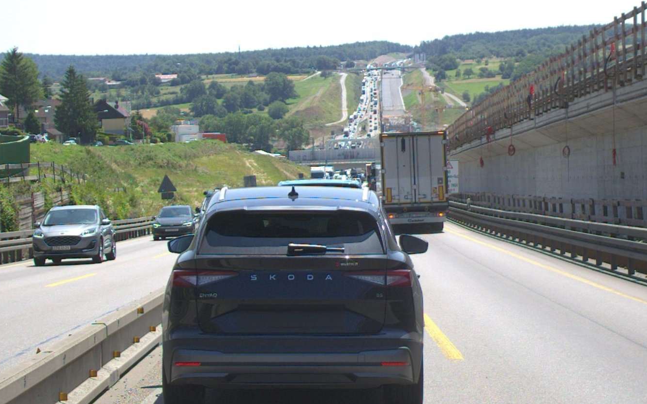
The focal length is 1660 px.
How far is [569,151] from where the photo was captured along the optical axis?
226ft

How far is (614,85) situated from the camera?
48.8 metres

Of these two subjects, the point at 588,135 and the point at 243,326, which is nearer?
the point at 243,326

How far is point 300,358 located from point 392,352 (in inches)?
23.3

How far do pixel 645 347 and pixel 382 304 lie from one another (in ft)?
23.5

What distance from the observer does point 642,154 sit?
51.1m

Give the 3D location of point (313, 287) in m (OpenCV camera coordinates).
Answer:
(-0.07, 0.54, 10.49)

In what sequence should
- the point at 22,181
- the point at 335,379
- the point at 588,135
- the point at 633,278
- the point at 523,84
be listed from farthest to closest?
the point at 523,84 → the point at 588,135 → the point at 22,181 → the point at 633,278 → the point at 335,379

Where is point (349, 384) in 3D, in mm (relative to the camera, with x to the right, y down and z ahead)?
(165, 1171, 10659)

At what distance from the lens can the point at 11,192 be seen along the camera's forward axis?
5282 cm

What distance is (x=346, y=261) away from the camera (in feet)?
34.6

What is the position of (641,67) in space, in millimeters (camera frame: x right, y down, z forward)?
(8511, -3564, 44313)

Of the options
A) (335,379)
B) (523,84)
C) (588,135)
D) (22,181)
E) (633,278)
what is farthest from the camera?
(523,84)

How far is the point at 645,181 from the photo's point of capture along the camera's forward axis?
50.9 m

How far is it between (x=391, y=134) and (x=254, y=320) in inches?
2138

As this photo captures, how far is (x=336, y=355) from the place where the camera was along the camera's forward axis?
10.5m

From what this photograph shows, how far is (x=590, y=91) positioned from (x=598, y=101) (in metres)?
1.55

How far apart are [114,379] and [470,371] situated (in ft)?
10.9

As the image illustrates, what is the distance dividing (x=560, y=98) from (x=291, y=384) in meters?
52.7

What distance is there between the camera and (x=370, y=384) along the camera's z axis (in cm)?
1044

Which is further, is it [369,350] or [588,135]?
[588,135]

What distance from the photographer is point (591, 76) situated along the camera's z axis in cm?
5429

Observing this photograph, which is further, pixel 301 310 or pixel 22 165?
pixel 22 165
